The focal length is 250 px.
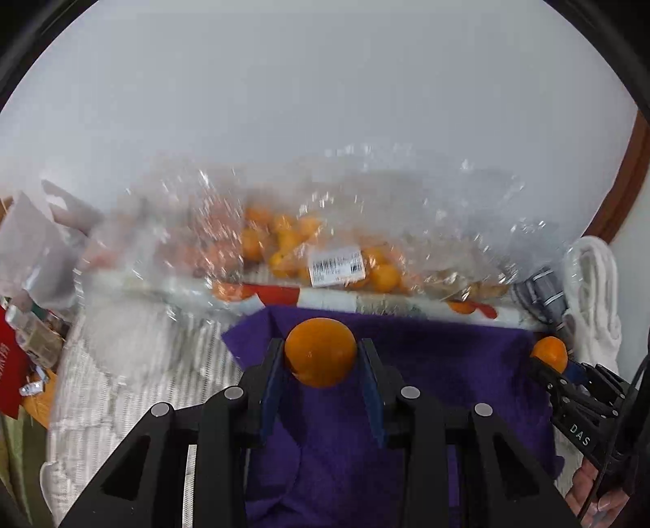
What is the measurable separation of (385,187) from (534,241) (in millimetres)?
210

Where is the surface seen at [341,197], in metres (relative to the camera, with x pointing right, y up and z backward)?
(0.021, 0.088, -0.251)

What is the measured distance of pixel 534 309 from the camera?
27.4cm

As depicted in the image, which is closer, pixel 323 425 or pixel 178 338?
pixel 323 425

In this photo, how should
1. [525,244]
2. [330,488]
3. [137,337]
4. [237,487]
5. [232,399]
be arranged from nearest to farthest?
1. [237,487]
2. [232,399]
3. [330,488]
4. [137,337]
5. [525,244]

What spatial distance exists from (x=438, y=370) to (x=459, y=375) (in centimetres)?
2.8

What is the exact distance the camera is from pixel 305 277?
0.850ft

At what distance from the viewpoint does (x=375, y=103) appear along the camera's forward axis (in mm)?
216

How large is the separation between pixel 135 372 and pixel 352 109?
1.145 ft

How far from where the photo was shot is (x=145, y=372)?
0.183 meters

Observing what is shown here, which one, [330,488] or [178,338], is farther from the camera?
[178,338]

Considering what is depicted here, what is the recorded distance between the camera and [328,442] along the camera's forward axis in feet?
0.566

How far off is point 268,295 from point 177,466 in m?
0.175

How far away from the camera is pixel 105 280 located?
20.4 centimetres

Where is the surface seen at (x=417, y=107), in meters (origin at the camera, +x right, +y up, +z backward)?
(0.108, 0.196, -0.216)

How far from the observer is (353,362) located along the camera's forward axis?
107 mm

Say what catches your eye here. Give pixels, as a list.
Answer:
- purple cloth (427, 386)
- red bag (10, 374)

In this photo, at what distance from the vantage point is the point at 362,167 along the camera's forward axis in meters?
0.244
